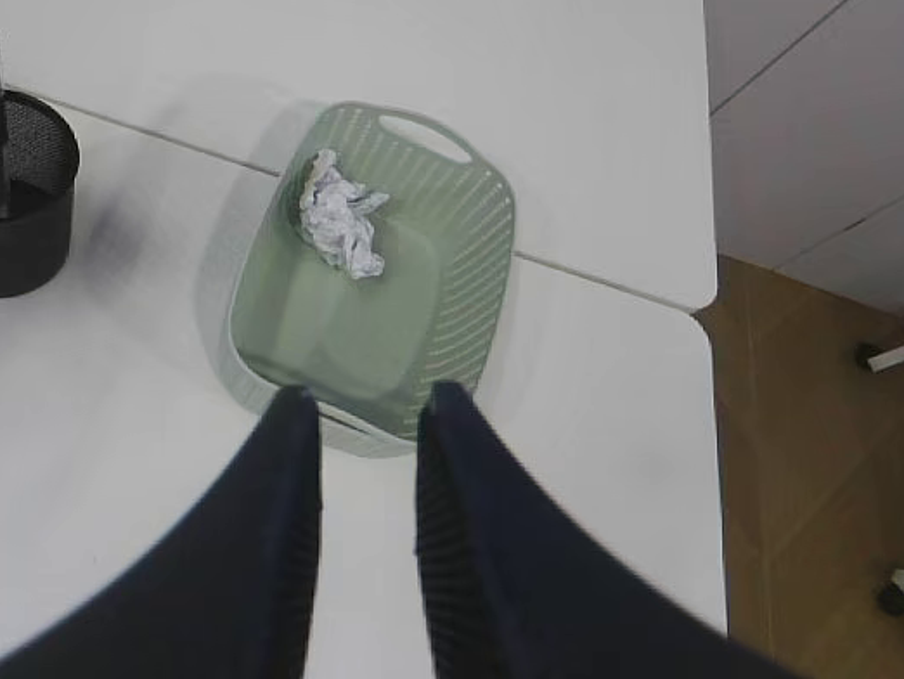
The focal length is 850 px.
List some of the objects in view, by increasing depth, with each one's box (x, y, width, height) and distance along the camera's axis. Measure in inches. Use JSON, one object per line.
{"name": "crumpled white plastic wrapper", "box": [300, 149, 90, 130], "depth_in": 21.9}
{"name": "green plastic basket", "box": [225, 102, 289, 354], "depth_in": 22.7}

